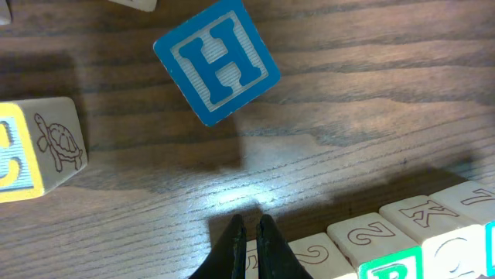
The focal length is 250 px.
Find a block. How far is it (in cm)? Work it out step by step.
Position in the image: (212, 53)
Edge pixels: (192, 18), (246, 103)
Size in the image = sqrt((246 - 192)^2 + (103 - 18)^2) = 101 px
Actual size: about 3.0 cm
Distance = focal length * actual size / size in the image = 250 * 3.0 / 101 = 7.4 cm
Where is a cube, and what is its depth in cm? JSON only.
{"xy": [382, 252], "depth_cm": 10.9}
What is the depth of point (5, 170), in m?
0.074
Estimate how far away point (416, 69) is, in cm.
12.3
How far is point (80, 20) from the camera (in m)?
0.095
